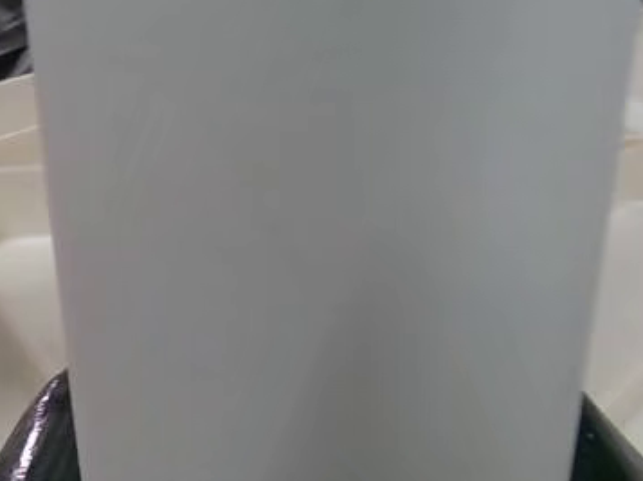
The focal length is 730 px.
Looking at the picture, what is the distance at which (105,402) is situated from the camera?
5.3 cm

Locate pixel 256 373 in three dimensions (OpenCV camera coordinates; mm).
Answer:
(-5, 10, 53)

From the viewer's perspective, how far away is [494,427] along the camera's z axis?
56 mm

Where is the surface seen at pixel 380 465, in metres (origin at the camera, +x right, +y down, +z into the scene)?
(0.004, 0.017, 0.054)

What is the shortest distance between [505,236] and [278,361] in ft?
0.062

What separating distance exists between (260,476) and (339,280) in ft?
0.051

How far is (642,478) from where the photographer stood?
0.064 metres

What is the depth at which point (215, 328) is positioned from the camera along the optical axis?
53mm

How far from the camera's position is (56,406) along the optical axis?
0.067m

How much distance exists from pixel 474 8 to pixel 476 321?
0.89 inches

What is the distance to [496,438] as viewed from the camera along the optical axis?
5.6 centimetres

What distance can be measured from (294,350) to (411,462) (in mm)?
12

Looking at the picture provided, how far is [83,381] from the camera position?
0.054 metres

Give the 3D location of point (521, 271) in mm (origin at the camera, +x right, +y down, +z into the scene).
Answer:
(15, 2, 56)

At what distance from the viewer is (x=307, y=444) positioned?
0.053m

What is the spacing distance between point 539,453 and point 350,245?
22mm

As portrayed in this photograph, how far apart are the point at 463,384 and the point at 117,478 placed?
27 millimetres

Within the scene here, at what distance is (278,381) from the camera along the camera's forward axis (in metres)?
0.053
